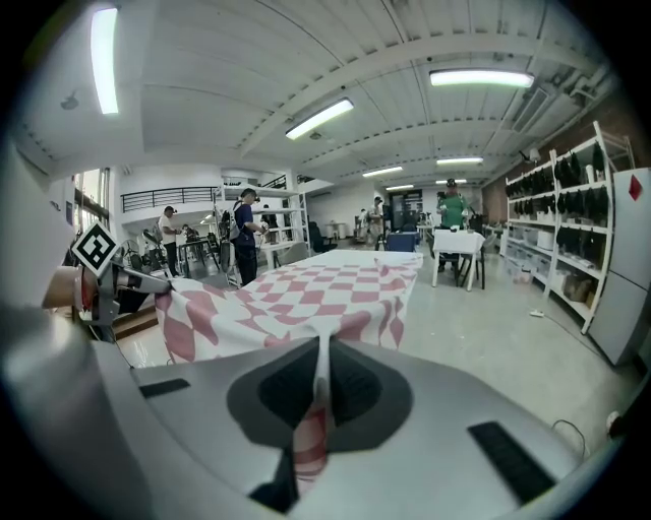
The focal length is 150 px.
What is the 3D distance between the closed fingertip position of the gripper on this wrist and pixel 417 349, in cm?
138.3

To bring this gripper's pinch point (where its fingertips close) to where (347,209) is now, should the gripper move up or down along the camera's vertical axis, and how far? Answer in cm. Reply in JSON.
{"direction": "up", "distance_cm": 202.9}

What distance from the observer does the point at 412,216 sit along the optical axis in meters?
5.616

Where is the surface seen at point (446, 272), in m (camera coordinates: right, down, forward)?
(2.190, 0.217, 2.457)

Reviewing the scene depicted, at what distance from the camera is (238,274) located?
8.094 feet

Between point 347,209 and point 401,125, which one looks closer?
point 401,125

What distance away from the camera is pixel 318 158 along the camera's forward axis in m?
3.700

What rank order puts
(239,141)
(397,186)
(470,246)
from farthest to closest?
1. (397,186)
2. (239,141)
3. (470,246)

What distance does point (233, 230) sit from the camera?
1878 millimetres

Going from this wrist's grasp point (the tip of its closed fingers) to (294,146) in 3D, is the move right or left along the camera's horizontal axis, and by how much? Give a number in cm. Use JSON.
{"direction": "left", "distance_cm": 78.9}

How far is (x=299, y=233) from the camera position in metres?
4.177

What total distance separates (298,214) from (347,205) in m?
2.349

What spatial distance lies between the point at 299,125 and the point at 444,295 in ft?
10.383

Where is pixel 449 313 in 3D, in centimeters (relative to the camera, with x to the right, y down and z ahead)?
(133.3, 58.2, 139.6)

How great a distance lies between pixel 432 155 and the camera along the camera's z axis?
3465mm

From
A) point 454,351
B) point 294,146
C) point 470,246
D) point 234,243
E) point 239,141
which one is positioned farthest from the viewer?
point 294,146

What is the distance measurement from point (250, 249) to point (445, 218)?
10.976 feet

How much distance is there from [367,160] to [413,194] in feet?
8.522

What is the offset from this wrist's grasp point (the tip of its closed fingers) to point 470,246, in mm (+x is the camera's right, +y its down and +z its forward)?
(1802, -242, 1424)

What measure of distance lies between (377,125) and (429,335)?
3550mm

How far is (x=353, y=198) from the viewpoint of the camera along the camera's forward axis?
216.05 inches

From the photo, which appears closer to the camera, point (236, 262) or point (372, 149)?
point (236, 262)

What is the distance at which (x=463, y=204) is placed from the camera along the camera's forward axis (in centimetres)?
212.9

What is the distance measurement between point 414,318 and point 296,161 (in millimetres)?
4573

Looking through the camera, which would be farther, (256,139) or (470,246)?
(256,139)

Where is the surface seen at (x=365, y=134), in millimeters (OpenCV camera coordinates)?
(788, -2740, 2700)

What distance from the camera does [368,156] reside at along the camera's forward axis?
12.613 feet
